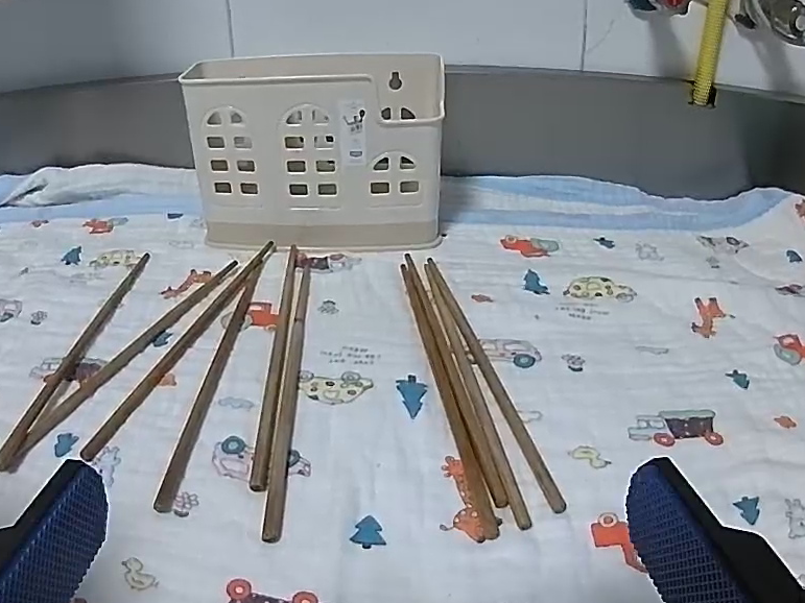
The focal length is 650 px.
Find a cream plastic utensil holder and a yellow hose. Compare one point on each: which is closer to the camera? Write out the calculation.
Cream plastic utensil holder: pixel (324, 151), depth ~ 46.7 cm
Yellow hose: pixel (707, 63), depth ~ 52.6 cm
Depths: 46.7 < 52.6
Answer: cream plastic utensil holder
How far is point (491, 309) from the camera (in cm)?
43.9
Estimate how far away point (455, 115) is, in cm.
57.3
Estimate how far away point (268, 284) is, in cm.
47.5
